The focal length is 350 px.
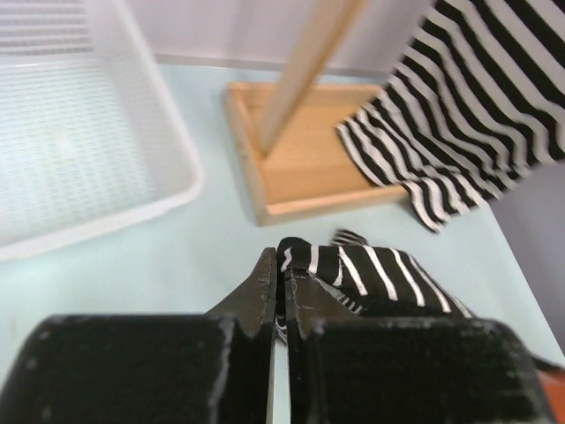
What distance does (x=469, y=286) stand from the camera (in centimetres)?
64.3

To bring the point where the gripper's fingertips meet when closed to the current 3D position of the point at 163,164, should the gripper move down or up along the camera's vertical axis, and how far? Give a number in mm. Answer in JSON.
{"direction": "up", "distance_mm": 84}

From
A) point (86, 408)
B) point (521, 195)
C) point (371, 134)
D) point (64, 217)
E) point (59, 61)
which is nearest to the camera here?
point (86, 408)

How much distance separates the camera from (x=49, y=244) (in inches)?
12.91

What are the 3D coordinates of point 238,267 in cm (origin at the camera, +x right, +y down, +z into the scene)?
(-6.7, 7.5, 49.4)

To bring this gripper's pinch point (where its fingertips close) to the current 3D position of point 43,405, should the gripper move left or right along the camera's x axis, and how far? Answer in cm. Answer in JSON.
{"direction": "left", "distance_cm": 1.9}

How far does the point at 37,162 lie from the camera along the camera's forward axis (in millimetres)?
443

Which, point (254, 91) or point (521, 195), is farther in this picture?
point (521, 195)

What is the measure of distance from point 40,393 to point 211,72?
2.173 ft

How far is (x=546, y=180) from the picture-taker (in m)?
0.696

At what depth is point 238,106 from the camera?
547 mm

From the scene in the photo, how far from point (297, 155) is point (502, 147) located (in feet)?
1.194

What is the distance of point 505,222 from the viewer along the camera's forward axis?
2.481ft

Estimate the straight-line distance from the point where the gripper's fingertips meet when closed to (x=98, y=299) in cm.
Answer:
35.7

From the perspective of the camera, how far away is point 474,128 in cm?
61.3

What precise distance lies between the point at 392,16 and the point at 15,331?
0.793 metres

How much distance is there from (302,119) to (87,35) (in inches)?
14.41

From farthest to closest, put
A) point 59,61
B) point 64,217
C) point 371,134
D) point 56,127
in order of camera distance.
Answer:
point 371,134 > point 59,61 > point 56,127 > point 64,217

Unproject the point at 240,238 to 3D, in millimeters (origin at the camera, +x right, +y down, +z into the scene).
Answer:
(-67, 36, 513)

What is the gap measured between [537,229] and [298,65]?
643mm

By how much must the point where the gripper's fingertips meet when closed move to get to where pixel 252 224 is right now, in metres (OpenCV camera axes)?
(-0.049, -0.002, 0.380)

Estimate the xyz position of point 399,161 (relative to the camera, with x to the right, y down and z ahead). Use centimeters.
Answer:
(22.4, -10.5, 67.8)

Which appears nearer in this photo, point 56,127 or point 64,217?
point 64,217

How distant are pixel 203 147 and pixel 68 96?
0.202 meters

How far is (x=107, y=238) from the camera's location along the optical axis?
0.445m

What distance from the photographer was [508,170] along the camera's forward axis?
619 millimetres

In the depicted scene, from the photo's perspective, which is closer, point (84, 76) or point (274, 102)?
point (274, 102)
